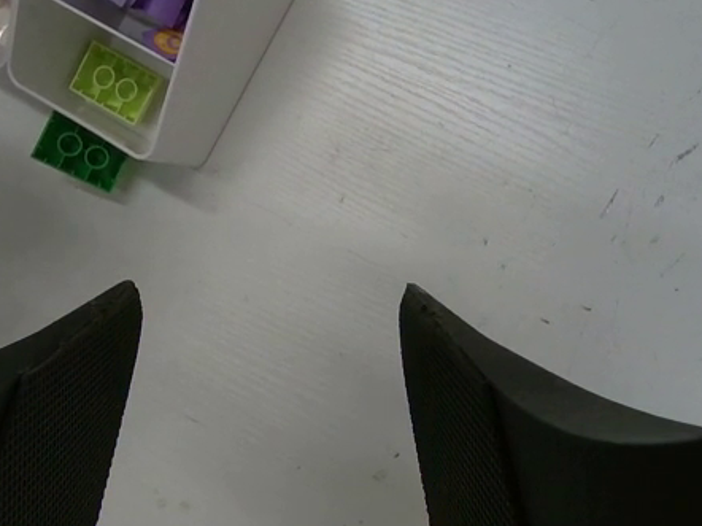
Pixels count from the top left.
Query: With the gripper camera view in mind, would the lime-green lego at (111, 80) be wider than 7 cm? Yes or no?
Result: No
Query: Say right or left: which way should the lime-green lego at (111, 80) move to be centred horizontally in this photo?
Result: Right
